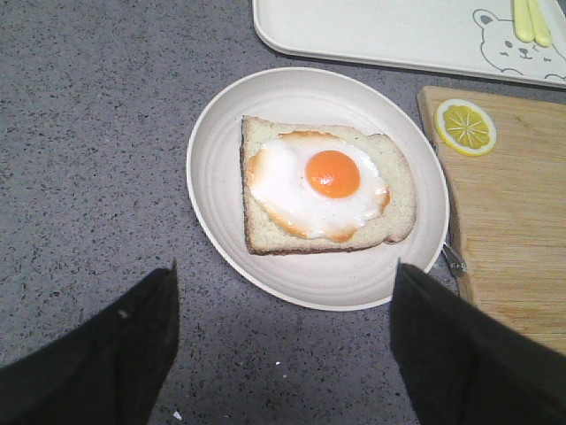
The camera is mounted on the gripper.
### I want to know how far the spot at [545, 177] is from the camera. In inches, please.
15.5 in

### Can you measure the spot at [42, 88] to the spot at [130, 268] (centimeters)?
15.5 cm

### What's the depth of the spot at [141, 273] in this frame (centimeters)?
27.9 cm

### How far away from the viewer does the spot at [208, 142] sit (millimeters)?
321 mm

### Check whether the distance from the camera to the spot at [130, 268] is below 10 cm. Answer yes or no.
No

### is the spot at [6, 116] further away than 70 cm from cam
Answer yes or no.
No

